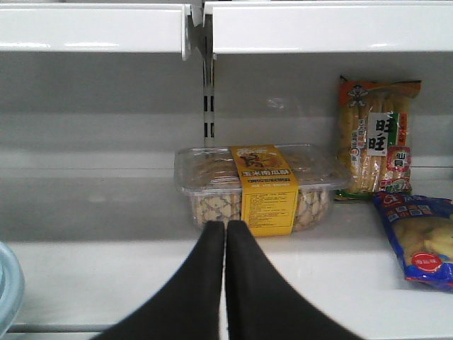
<question>How far is the yellow label seen at [262, 187] in front of your fingers, counting only the gripper's forward direction?
1) 302.0 centimetres 2) 64.4 centimetres 3) 29.7 centimetres 4) 139.4 centimetres</question>
<answer>3</answer>
<question>Is the yellow label seen at [262, 187] left or right of the gripper, and by how much?
1) 4.8 centimetres right 2) 4.8 centimetres left</question>
<answer>1</answer>
